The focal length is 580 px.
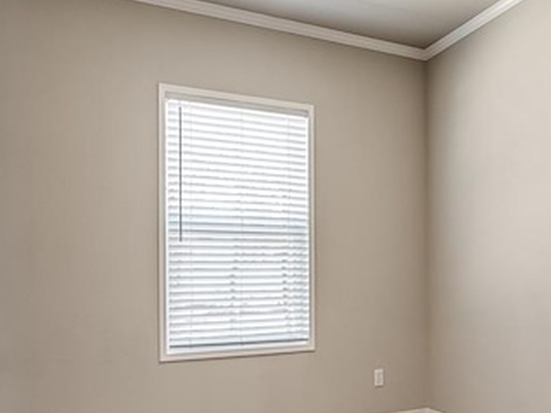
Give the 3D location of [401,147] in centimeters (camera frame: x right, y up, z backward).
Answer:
(91, 41, -420)

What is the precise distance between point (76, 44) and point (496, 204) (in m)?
2.63

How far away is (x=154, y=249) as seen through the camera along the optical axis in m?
3.44

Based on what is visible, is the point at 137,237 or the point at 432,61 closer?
the point at 137,237

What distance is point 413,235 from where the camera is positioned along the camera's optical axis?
416 cm

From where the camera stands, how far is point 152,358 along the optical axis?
3.35 meters

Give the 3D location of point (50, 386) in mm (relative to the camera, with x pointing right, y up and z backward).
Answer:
(-1220, -984, -3113)

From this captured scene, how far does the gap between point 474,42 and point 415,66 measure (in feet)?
1.75

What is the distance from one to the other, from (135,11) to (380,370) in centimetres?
276

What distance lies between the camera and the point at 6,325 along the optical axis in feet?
10.1

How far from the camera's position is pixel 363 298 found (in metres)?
3.95

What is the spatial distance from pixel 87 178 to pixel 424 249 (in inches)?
92.4

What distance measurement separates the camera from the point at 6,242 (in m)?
3.12

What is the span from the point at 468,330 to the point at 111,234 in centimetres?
235

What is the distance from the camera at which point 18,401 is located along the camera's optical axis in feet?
9.97

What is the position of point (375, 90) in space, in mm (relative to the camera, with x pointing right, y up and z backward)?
(712, 794, -4180)

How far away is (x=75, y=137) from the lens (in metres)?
3.33

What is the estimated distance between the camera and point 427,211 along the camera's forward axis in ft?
13.8

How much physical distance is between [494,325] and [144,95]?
2.55 metres

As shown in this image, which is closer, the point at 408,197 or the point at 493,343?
the point at 493,343

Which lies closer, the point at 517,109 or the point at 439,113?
the point at 517,109
